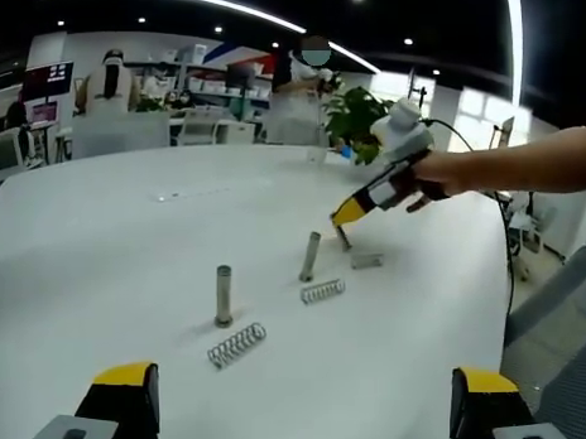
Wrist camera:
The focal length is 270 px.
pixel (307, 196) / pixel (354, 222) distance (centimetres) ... 15.5
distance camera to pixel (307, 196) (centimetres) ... 62.0
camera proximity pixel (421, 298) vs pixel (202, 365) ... pixel (202, 365)
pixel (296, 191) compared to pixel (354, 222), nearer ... pixel (354, 222)
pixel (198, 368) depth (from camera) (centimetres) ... 16.8
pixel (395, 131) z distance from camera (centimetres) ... 31.7
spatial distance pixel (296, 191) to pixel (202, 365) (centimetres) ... 51.3
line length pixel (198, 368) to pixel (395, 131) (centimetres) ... 33.9
